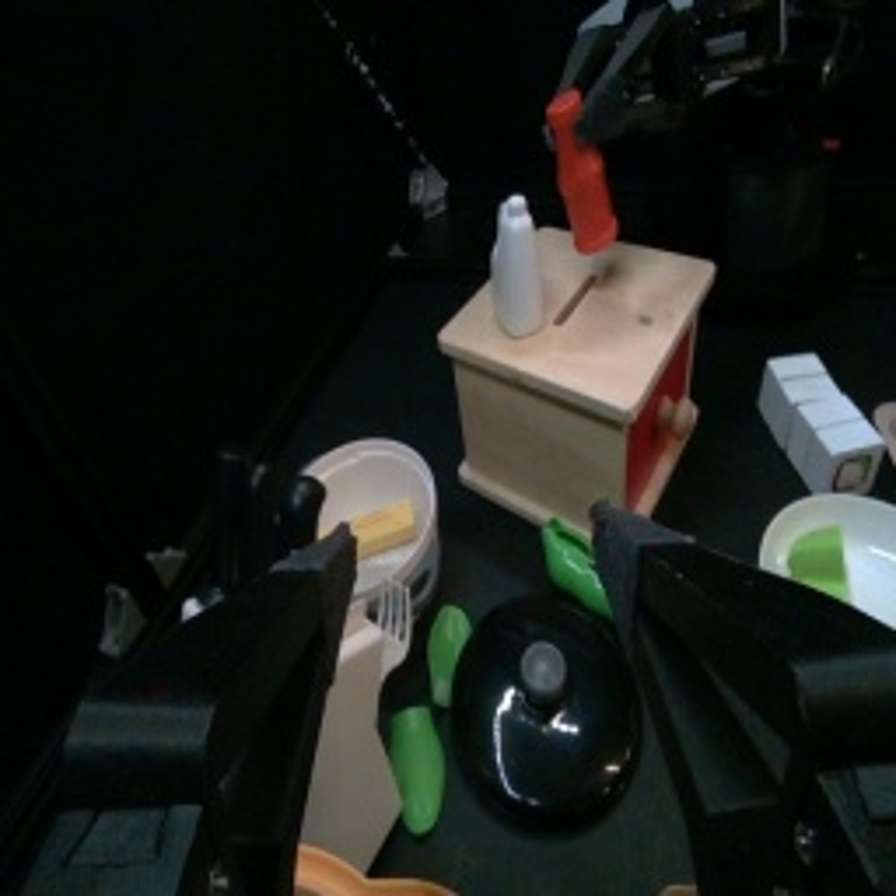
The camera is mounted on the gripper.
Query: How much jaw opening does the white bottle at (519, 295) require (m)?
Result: 0.029 meters
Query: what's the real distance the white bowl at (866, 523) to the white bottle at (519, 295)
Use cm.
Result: roughly 25.7 centimeters
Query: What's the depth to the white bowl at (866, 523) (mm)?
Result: Looks like 360 millimeters.
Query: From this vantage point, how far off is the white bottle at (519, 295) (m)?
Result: Around 0.351 meters.
